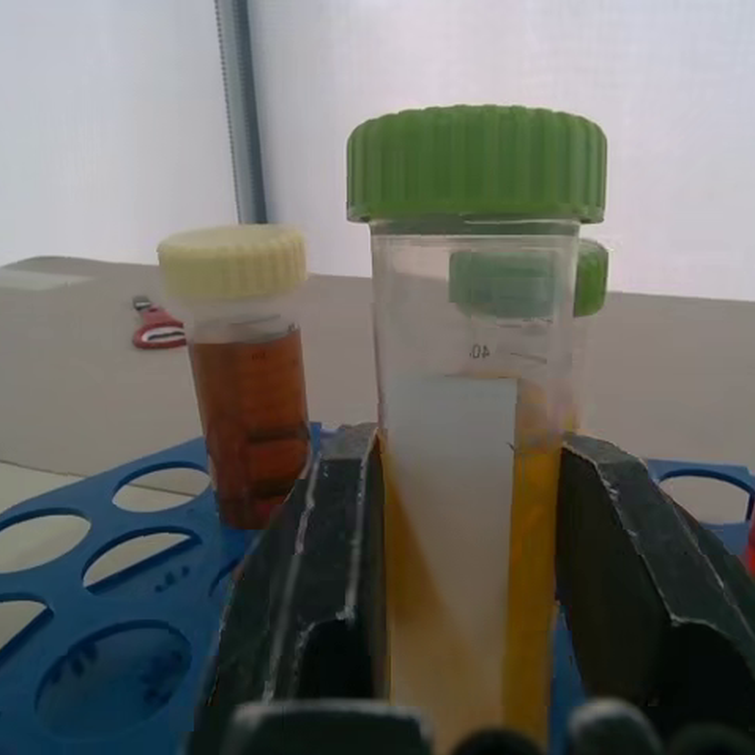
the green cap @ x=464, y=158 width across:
11 millimeters
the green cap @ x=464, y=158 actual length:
32 millimeters
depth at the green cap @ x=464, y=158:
69 millimeters
